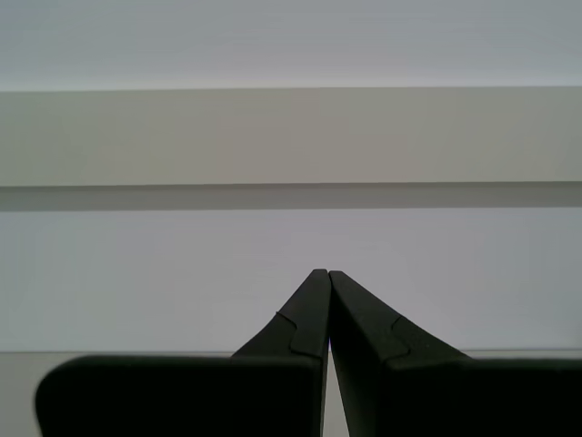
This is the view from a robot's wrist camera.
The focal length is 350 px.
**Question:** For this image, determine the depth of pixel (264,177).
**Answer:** That's 42.8 cm.

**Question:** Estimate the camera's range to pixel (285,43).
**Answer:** That's 40.4 cm.

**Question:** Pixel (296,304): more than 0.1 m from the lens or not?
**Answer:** Nope.

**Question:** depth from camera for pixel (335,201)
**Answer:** Roughly 48.0 cm from the viewpoint.

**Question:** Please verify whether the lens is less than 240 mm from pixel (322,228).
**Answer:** Nope.

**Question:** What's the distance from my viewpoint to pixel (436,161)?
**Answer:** 42.0 cm or so.

